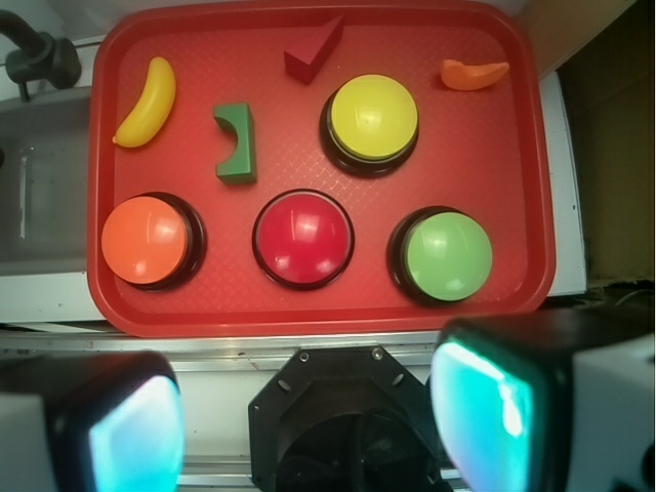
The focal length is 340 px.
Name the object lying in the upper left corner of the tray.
It is a yellow toy banana.
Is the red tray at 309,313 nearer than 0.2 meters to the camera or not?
no
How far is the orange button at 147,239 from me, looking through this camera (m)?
0.274
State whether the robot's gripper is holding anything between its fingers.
The gripper is open and isn't holding anything between its fingers.
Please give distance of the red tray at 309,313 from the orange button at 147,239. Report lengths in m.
0.152
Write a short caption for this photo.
Four colourful dome buttons share a red tray with a toy banana, two blocks and a small orange object.
